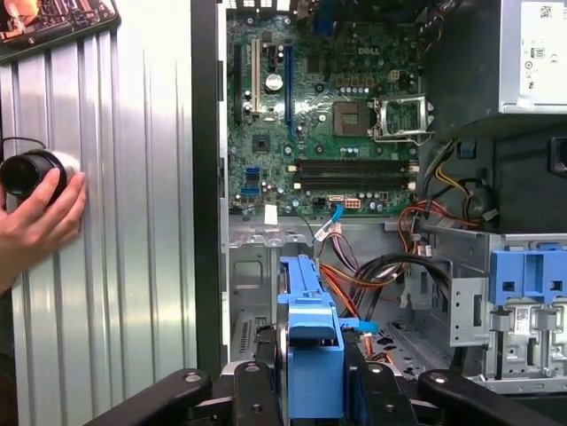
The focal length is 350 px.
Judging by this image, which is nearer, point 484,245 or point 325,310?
point 325,310

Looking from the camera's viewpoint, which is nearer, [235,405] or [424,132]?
[235,405]

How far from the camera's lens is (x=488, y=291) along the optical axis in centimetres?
30.4

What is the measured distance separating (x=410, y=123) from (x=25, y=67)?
0.482 meters

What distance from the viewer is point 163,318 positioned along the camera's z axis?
0.450m

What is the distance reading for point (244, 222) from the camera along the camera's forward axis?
43.8cm

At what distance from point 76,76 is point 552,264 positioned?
54.8 cm

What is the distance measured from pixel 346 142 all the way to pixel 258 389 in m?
0.378

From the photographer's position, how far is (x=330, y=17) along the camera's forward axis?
395 mm

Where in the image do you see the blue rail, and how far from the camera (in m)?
[310, 338], 0.131 m

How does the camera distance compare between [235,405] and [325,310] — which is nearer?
[235,405]

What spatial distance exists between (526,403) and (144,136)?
488 mm

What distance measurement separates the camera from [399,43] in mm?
431

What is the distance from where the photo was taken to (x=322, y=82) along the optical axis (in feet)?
1.414

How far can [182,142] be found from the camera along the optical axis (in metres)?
0.441

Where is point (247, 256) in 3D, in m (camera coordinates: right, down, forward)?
(-0.046, 0.050, 0.450)

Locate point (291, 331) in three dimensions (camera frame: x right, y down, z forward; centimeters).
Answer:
(0.3, 4.2, 12.8)

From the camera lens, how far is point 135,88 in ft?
1.424
